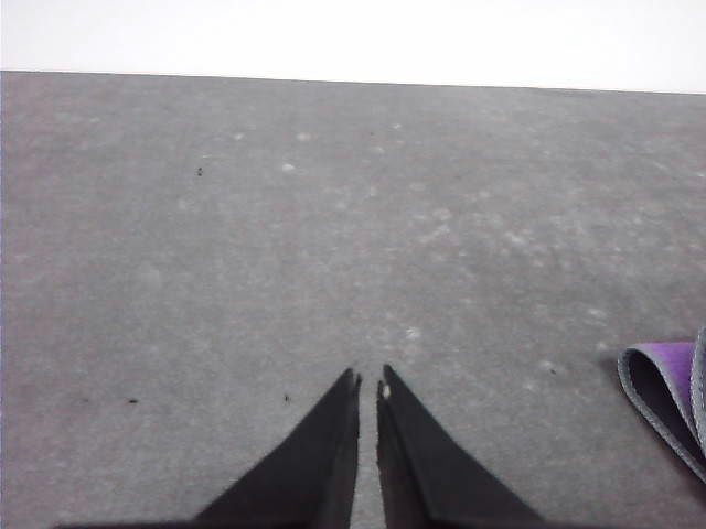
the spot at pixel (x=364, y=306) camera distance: 31.7 centimeters
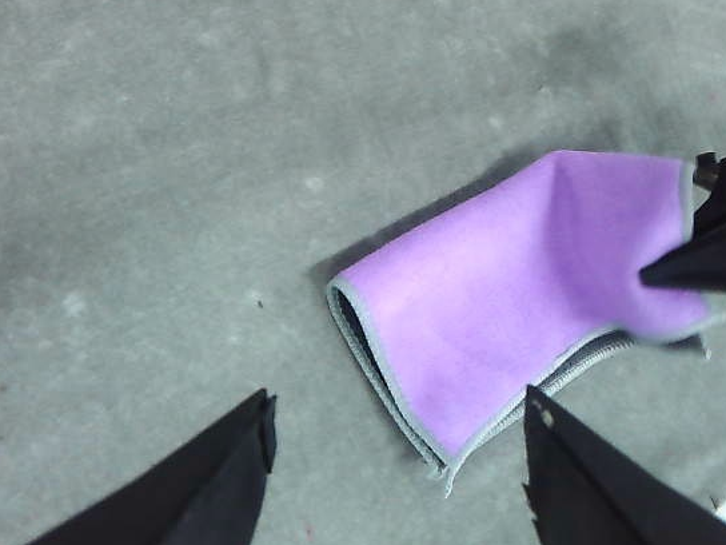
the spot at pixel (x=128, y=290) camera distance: 28.7 centimeters
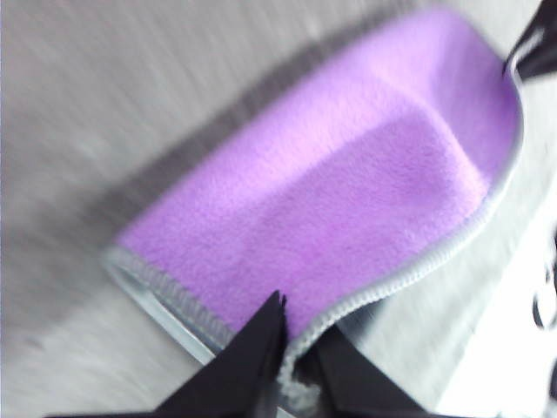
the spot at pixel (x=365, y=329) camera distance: 24.6 centimeters
